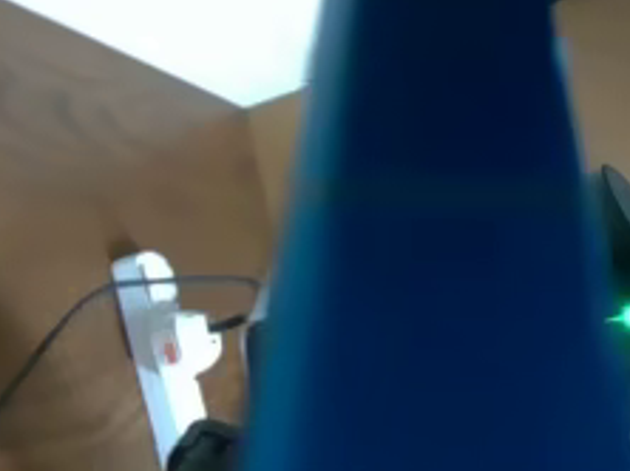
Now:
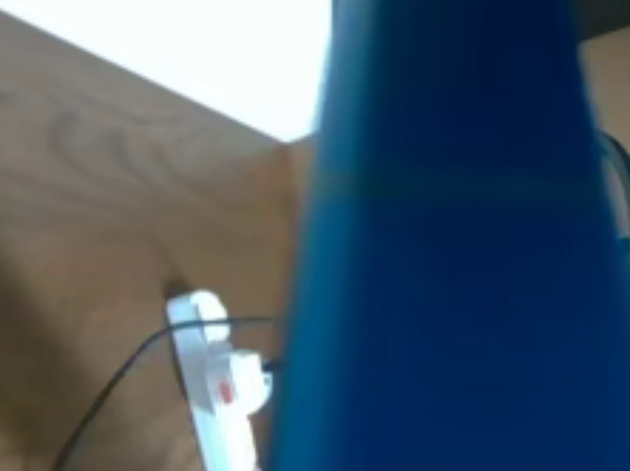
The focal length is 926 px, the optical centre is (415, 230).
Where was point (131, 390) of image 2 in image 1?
[71, 348]
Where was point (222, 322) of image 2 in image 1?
[169, 281]
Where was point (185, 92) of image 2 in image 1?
[136, 53]
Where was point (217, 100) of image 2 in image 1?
[169, 62]
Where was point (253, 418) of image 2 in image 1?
[202, 378]
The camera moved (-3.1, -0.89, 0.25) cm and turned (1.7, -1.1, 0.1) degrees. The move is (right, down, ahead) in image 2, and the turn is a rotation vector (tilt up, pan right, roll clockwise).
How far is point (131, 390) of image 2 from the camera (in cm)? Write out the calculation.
In image 1: (71, 348)
Lens distortion: small
With the camera's turn undone = (71, 348) rotated by (-1.7, 1.1, -0.1) degrees = (90, 376)
Disparity in x = 90 - 131 = -41 px
Pixels from centre = 90 - 415 = -325 px
Depth = (focal length * move right - pixels from centre * move ahead) / disparity = (926 * (-3.1) - (-325) * 0.25) / (-41) = (-2870.6 - (-81.25)) / (-41) = -2789.35 / (-41) = 68.0 cm
